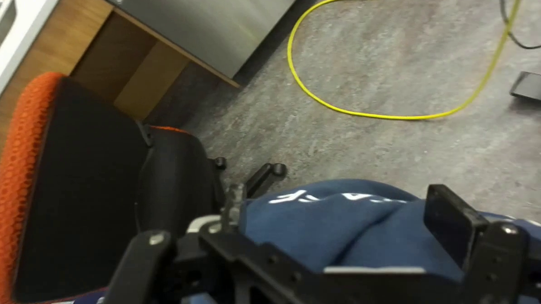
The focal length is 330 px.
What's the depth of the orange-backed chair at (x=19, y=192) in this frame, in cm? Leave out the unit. 57.7
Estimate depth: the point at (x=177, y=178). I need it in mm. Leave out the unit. 863
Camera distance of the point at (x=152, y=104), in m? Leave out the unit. 1.805
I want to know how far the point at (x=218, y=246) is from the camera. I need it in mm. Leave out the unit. 105
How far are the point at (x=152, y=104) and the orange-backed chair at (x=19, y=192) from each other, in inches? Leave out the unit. 50.7
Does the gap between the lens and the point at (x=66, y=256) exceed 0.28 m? yep
